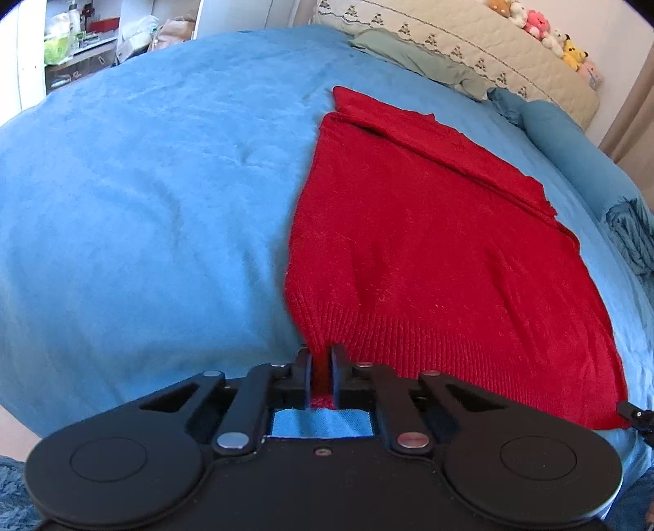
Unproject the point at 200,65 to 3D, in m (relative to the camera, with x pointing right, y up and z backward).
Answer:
(-0.209, 0.363, -0.372)

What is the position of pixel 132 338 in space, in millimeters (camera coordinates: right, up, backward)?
(-94, -26, -124)

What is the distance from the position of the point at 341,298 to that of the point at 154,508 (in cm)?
14.5

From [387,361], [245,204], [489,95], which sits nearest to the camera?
[387,361]

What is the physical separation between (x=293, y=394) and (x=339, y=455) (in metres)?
0.042

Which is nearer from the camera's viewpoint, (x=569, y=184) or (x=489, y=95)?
(x=569, y=184)

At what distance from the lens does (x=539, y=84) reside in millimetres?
1159

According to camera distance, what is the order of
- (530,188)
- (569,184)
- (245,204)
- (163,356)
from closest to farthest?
1. (163,356)
2. (245,204)
3. (530,188)
4. (569,184)

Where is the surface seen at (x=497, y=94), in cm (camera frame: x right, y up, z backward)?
(93.0, 104.2, -121.9)

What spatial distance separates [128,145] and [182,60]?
12.16 inches

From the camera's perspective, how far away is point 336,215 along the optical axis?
0.223 meters

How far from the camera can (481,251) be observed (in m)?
0.266

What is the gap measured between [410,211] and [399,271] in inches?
3.42

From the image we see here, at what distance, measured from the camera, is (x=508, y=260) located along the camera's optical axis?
0.906 feet

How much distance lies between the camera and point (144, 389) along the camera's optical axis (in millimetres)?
113

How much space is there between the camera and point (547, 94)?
3.862 feet

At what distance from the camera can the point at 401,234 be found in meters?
0.237

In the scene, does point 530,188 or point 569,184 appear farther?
point 569,184

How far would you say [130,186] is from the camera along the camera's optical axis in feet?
0.591

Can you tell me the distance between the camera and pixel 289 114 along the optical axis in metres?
0.331

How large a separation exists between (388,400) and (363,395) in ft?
0.061

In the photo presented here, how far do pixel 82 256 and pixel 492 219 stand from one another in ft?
1.311

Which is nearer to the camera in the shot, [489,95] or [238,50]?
[238,50]
